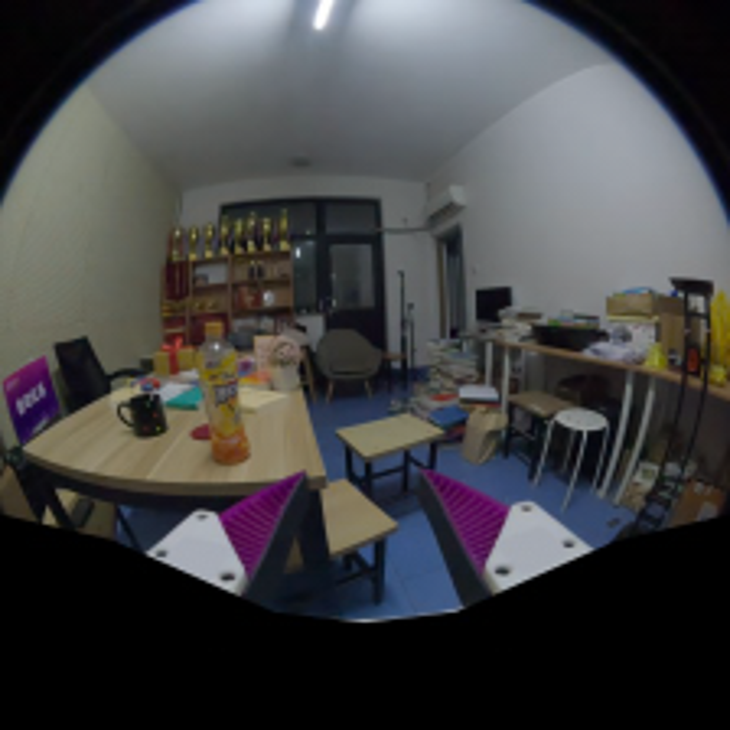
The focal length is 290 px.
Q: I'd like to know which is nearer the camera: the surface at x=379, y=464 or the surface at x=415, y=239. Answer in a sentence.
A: Of the two, the surface at x=379, y=464 and the surface at x=415, y=239, the one nearest the camera is the surface at x=379, y=464.
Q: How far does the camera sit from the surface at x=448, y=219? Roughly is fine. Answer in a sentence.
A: Relative to the camera, the surface at x=448, y=219 sits at a depth of 3.5 m.
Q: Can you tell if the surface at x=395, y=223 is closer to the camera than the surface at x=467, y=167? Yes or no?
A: No.
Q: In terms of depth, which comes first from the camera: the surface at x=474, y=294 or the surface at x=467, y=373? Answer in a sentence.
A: Out of the surface at x=474, y=294 and the surface at x=467, y=373, closest to the camera is the surface at x=467, y=373.
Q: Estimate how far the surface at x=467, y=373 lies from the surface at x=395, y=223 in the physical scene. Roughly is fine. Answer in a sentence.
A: The distance of the surface at x=395, y=223 from the surface at x=467, y=373 is about 2.6 m.
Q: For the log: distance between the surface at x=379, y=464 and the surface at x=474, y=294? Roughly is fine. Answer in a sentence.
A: As the crow flies, the surface at x=379, y=464 to the surface at x=474, y=294 is 2.3 m.
